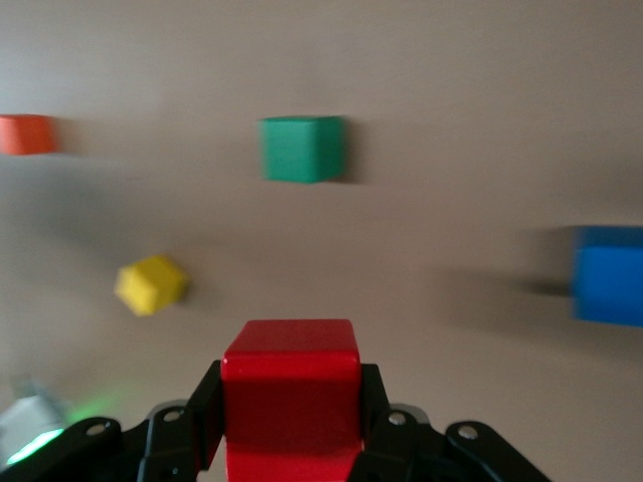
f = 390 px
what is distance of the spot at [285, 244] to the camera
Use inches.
15.4 in.
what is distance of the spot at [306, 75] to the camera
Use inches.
12.8 in.
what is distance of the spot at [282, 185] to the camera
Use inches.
14.6 in.
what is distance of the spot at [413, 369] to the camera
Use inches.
14.3 in.
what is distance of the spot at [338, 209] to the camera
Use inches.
13.8 in.
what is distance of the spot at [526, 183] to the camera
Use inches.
10.7 in.
